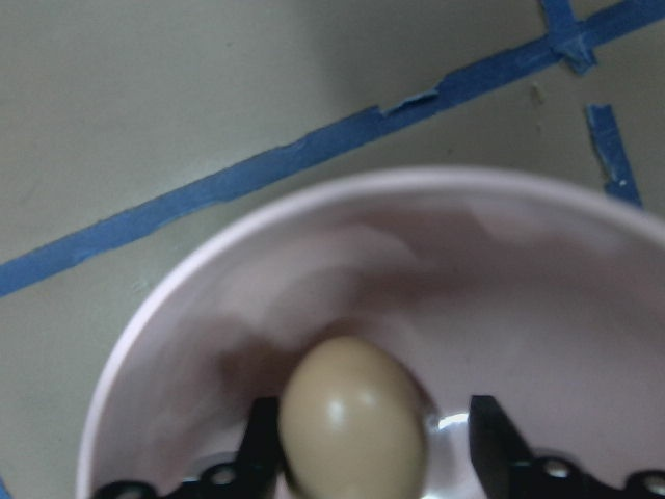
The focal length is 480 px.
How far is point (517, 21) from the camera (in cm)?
14.9
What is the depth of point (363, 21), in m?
0.148
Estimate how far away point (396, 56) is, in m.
0.149
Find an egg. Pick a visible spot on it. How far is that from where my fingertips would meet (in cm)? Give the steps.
Where the fingertips would meet: pixel (372, 423), depth: about 16.0 cm
Egg: pixel (351, 428), depth: about 12.7 cm
Forward = object depth - fingertip depth = 12.7 - 16.0 = -3.3 cm
Right of the fingertips: about -0.8 cm
Down from the fingertips: about -1.1 cm
Straight-line distance = sqrt(forward^2 + right^2 + down^2) = sqrt((-3.3)^2 + (-0.8)^2 + (-1.1)^2) = 3.6 cm
